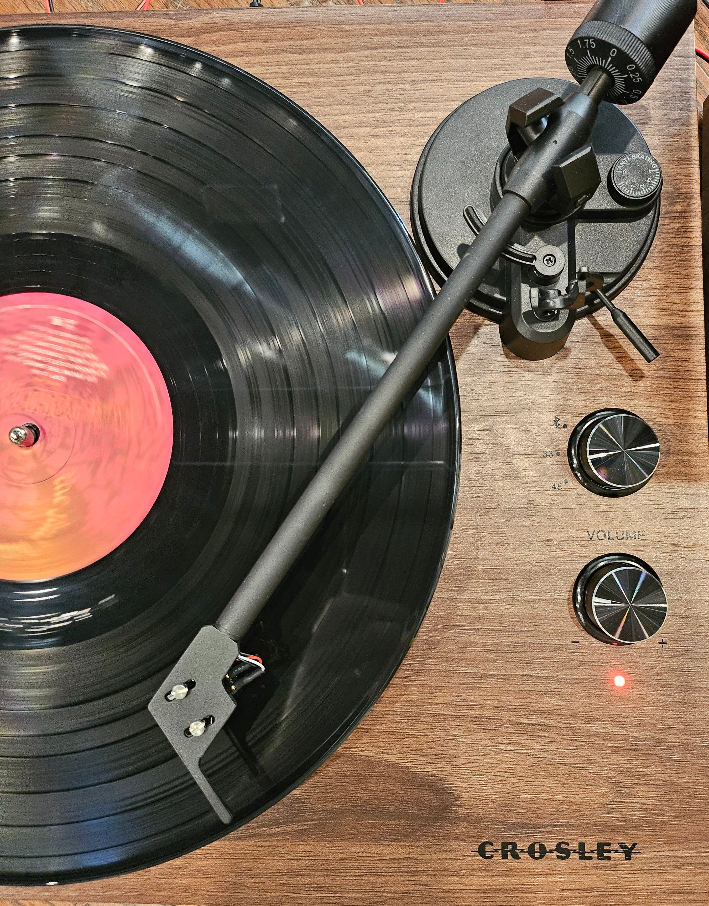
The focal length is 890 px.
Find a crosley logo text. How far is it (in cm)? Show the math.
Pixel: (557, 851)
Edge pixels: (477, 851), (638, 851)
Size in the image = 638 − 477 = 161 px
Actual size ≈ 5.8 cm
Distance = focal length × actual size ÷ size in the image = 890 × 5.8 ÷ 161 = 32.1 cm
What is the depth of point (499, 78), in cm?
33.9
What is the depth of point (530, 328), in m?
0.311
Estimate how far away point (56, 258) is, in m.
0.320
